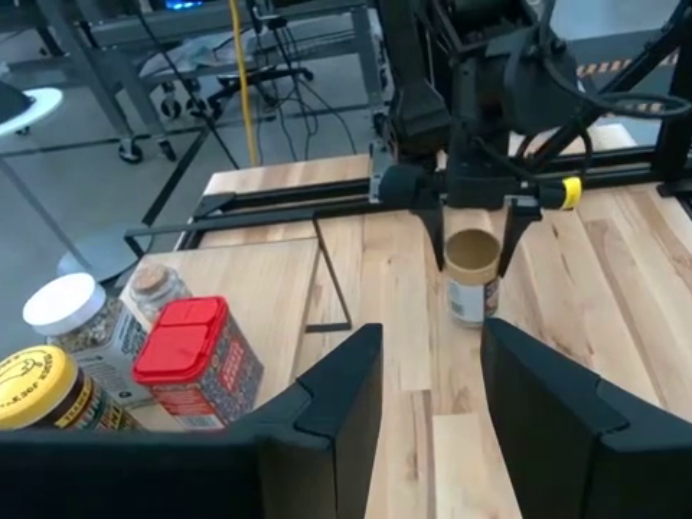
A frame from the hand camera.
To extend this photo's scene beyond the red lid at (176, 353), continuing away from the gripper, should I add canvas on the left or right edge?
left
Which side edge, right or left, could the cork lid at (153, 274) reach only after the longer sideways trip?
right
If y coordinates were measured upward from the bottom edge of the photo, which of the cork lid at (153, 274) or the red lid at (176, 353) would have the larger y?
the cork lid
